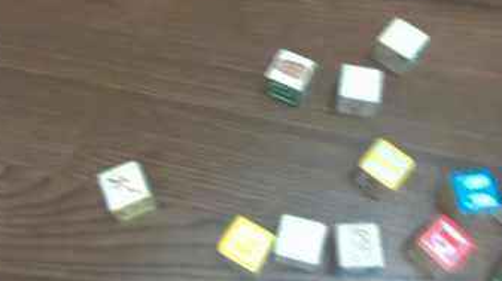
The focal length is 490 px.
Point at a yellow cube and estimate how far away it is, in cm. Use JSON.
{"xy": [245, 244], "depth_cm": 33.6}
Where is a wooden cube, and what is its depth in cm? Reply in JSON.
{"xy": [361, 79], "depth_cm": 38.9}
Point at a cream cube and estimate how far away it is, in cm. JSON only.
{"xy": [301, 232], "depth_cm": 33.9}
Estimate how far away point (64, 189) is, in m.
0.384
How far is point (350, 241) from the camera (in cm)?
33.6
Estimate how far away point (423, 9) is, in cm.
45.8
